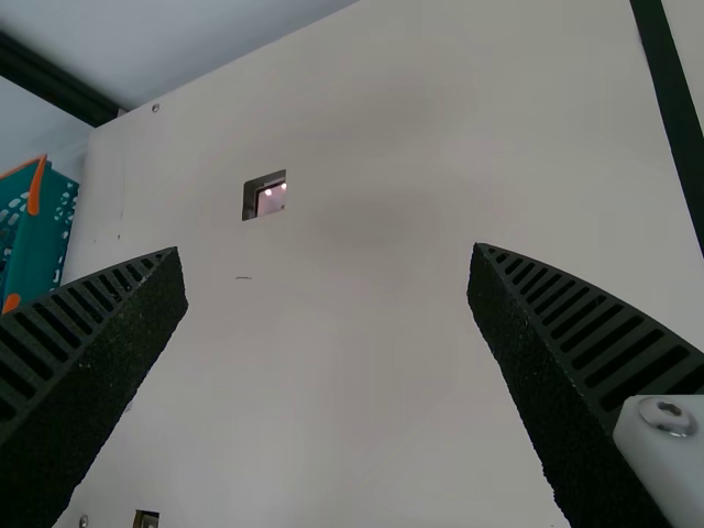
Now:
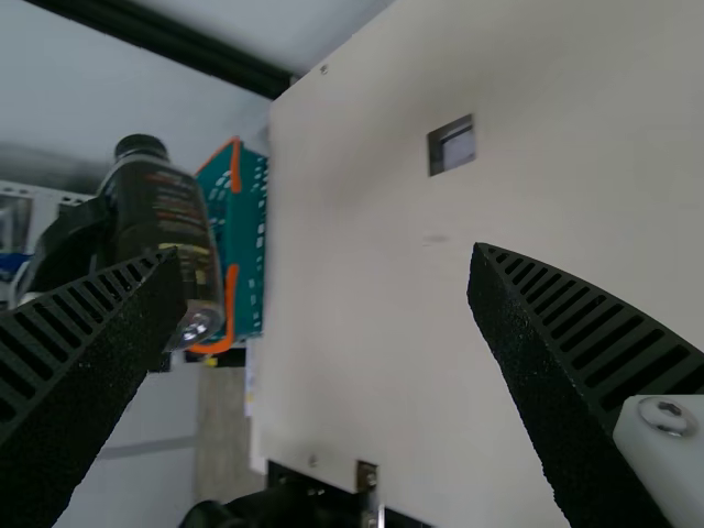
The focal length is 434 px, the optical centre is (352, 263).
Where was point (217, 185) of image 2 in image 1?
[10, 206]
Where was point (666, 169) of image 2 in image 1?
[420, 233]
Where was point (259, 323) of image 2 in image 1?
hidden
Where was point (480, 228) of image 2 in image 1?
[283, 270]
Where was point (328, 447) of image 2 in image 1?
[106, 503]
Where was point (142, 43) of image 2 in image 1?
out of view
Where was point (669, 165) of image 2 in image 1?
[422, 230]
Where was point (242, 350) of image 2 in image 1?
hidden
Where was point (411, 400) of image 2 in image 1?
[205, 439]
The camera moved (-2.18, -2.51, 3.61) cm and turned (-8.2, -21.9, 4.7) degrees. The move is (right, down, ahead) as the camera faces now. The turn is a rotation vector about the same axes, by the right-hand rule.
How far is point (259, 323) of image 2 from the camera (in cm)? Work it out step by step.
In image 1: hidden, so can't triangulate
Depth: about 72.5 cm
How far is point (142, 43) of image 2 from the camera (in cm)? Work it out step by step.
In image 1: out of view, so can't triangulate
Depth: about 62.8 cm
